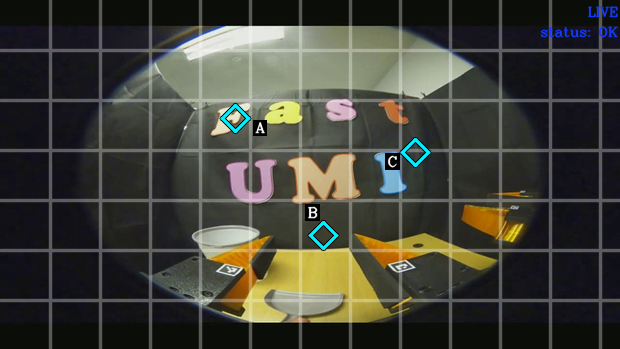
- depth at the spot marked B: 65.1 centimetres
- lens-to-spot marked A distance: 70.9 centimetres
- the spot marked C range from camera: 66.0 centimetres
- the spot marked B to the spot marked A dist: 79.8 centimetres
